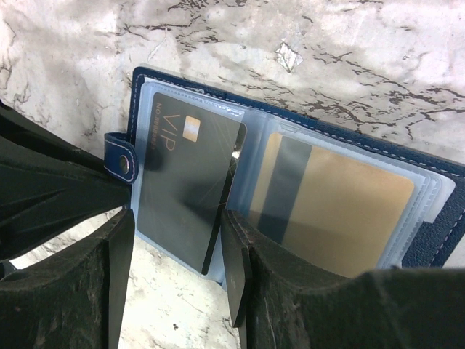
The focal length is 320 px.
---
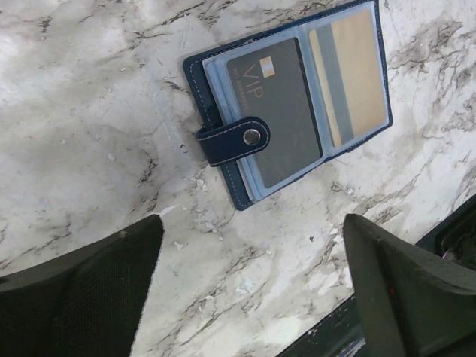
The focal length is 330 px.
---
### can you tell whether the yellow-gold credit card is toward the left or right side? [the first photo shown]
right

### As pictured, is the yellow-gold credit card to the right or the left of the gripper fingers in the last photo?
right

